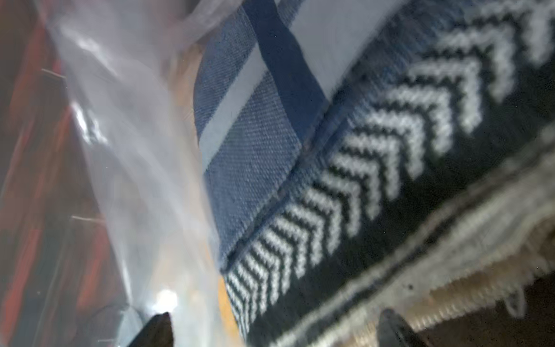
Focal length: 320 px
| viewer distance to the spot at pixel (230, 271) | 18.7 centimeters |
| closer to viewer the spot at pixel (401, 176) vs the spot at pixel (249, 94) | the spot at pixel (401, 176) |
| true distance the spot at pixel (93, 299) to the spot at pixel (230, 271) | 62.9 centimeters |
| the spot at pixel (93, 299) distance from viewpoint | 67.1 centimeters |
